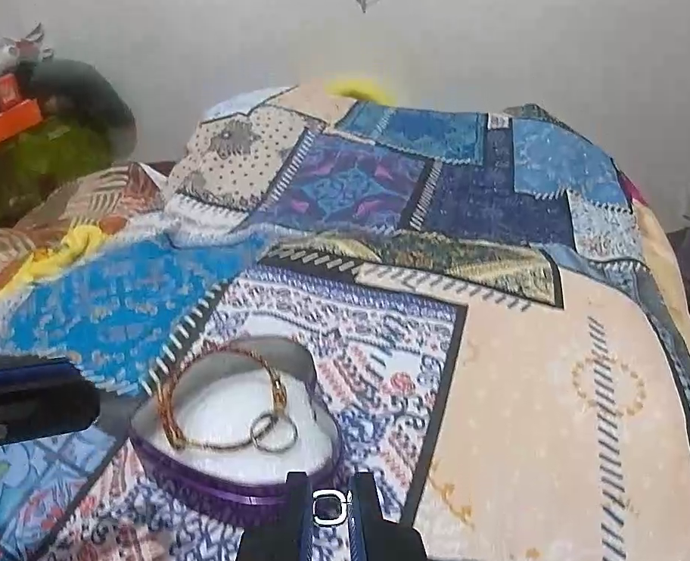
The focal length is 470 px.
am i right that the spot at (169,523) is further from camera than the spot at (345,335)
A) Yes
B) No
B) No
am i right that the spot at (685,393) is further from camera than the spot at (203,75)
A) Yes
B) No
B) No
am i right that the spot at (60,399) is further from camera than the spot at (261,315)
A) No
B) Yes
A) No
